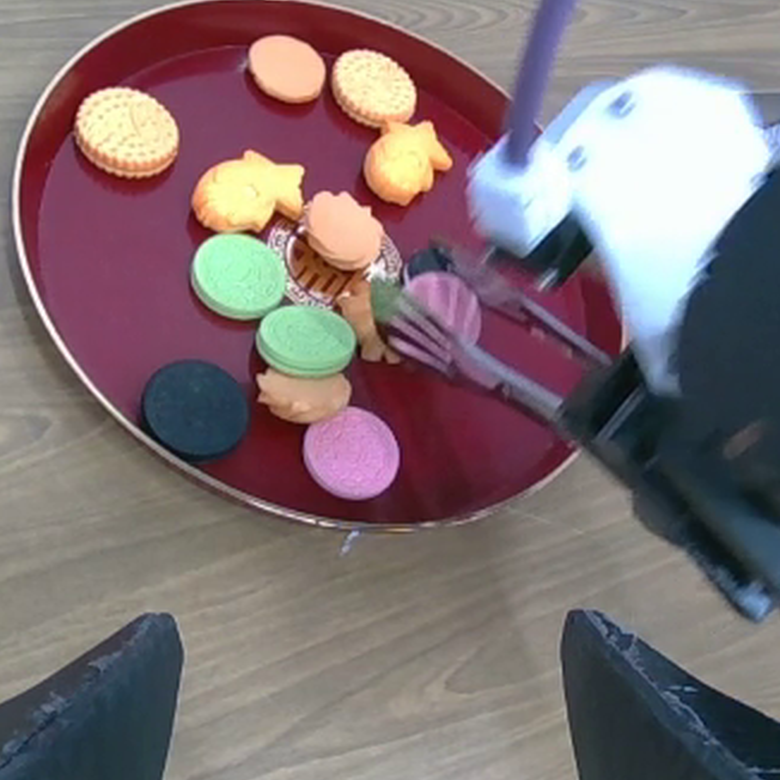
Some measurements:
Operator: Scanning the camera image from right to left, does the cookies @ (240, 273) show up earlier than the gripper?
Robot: no
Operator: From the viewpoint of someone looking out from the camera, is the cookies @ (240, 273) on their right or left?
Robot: left
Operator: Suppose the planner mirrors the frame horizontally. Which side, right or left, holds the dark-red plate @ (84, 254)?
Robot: right
